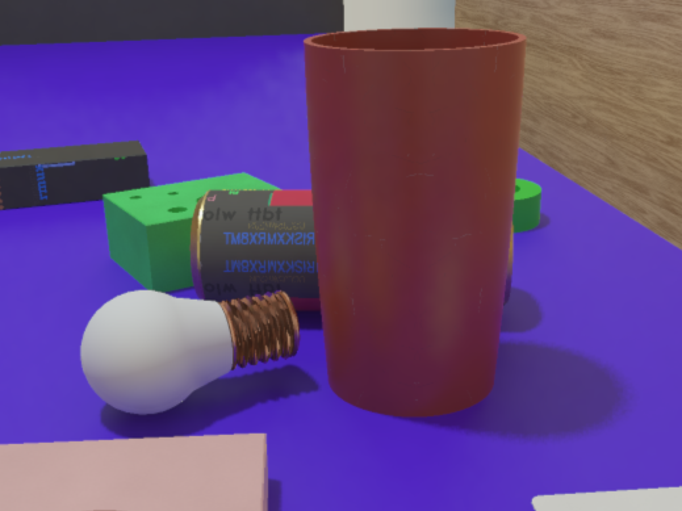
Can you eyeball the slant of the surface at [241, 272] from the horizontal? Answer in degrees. 88
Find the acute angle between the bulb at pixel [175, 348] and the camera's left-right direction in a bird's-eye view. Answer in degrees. 25
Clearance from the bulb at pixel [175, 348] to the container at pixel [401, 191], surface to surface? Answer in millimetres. 9
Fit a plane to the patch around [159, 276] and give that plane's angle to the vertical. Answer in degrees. 0
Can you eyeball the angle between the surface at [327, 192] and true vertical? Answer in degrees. 2
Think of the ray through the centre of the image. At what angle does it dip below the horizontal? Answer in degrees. 19
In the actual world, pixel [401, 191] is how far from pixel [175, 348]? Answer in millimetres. 90
